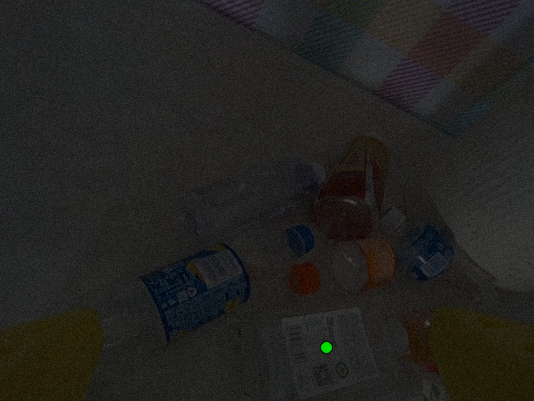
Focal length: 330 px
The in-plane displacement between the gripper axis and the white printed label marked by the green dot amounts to 5 cm right and 16 cm down.
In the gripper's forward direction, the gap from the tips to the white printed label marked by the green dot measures 13 cm.
